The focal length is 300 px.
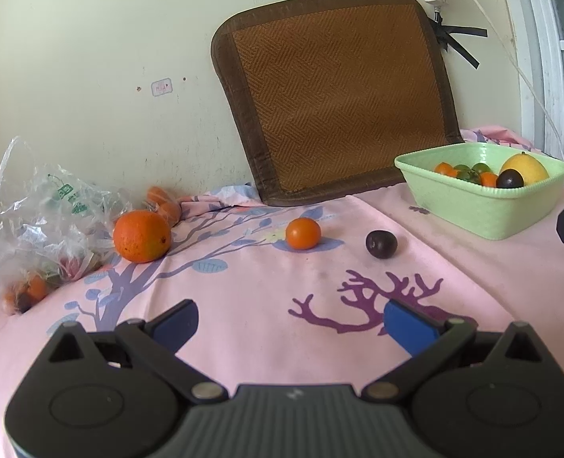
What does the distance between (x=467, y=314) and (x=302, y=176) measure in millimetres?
355

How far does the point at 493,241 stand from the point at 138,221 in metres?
0.362

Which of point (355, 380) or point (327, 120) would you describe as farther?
point (327, 120)

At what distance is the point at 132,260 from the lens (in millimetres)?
314

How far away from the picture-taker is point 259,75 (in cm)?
41.2

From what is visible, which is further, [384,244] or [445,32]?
[445,32]

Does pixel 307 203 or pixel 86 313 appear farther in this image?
pixel 307 203

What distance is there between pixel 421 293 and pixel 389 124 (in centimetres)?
36.0

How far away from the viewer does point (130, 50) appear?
14.54 inches

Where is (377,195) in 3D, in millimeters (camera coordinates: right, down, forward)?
(124, -45, 372)

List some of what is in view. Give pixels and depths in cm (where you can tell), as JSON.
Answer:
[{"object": "small orange fruit", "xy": [303, 233], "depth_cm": 26.8}, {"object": "clear plastic bag", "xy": [37, 222]}, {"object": "brown woven mat", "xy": [335, 95], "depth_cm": 43.3}, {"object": "dark plum", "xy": [382, 244], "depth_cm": 22.7}, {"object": "light green basket", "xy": [461, 211], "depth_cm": 23.5}]

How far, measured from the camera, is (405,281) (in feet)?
0.659

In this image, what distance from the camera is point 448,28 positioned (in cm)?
40.6

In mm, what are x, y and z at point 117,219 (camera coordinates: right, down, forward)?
(-215, -13, 344)

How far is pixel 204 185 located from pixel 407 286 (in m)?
0.381

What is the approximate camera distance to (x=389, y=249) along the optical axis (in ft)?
0.743

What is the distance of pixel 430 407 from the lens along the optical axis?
0.155ft

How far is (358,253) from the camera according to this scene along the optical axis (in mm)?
250
